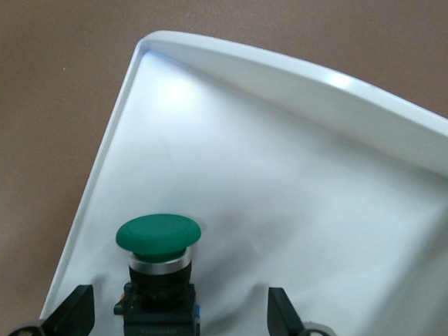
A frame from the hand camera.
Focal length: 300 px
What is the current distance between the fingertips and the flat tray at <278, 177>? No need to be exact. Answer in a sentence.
The distance separating the flat tray at <278, 177> from the fingertips is 87 mm.
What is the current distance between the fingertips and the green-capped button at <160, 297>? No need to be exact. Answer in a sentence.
The distance separating the green-capped button at <160, 297> from the fingertips is 19 mm.
